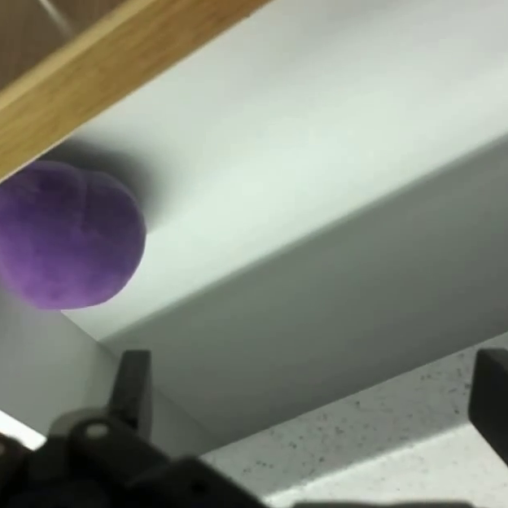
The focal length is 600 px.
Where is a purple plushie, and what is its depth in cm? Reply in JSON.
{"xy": [60, 235], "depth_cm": 26.1}
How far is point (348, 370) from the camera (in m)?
0.436
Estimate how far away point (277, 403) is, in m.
0.460
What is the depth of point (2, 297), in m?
0.334
